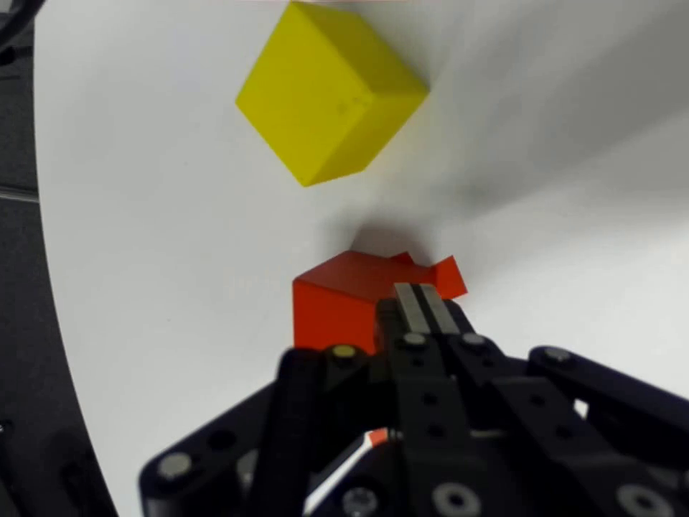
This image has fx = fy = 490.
> how much further is pixel (58, 390) than pixel (425, 96) from the cam
Give it in cm. No need to be exact. Write numbers in words.
two hundred eight centimetres
> Pixel (11, 420): how much farther than pixel (463, 239), in cm? No need to be exact. Write numbers in words.
two hundred fifty-five centimetres
> Estimate how far pixel (355, 193) lies from pixel (58, 390) in the physical scene. Give it in cm. No need to be exact. Write numbers in words.
two hundred fifty-six centimetres
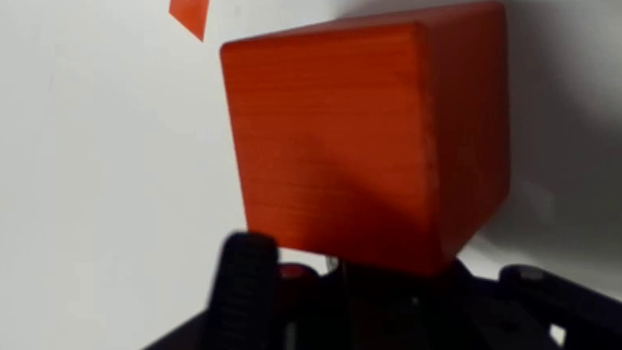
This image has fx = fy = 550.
> how much further is pixel (282, 0) than pixel (238, 307) from the cam
Give it in cm. No need to be exact. Write numbers in words.
seven centimetres
> Pixel (591, 123): how much farther than pixel (346, 103), in cm? No need to be exact. Write numbers in words.
two centimetres
> Estimate how far pixel (238, 307) lies from pixel (282, 0) in the physical scene. Give it in cm. No need to be exact. Write numbers in words.
eleven centimetres
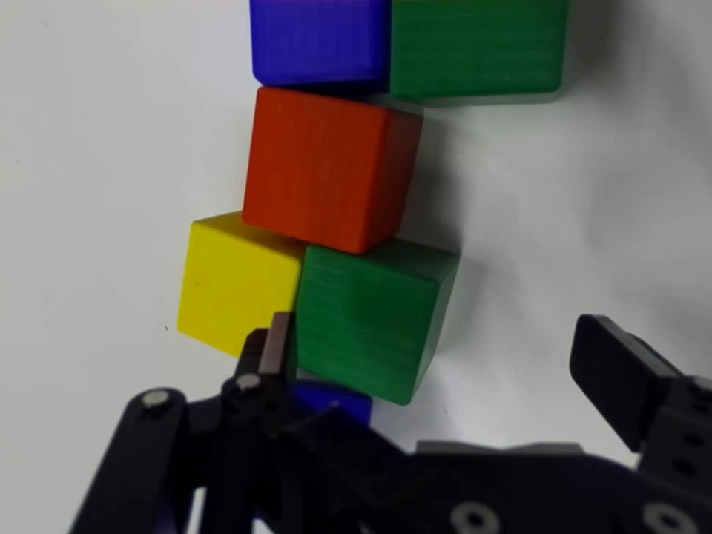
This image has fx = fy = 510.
> Pixel (41, 191): how much farther than pixel (229, 90), in cm? No need to be exact. Write numbers in words.
six centimetres
> Estimate how far pixel (413, 434) lies from pixel (147, 469) in the physical scene. Give it in cm. No need to be exact. Write numbers in words.
eighteen centimetres
